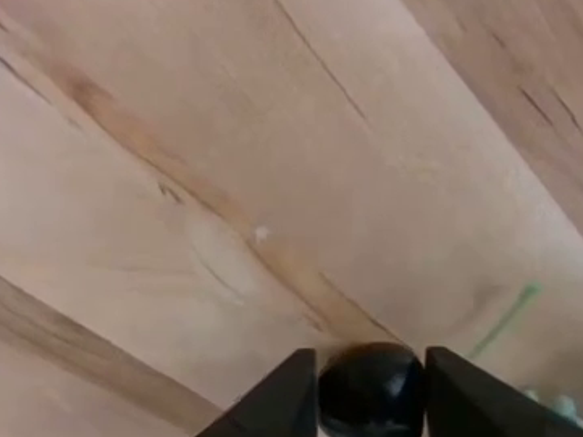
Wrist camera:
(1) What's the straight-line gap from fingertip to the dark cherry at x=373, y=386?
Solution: approx. 0.4 centimetres
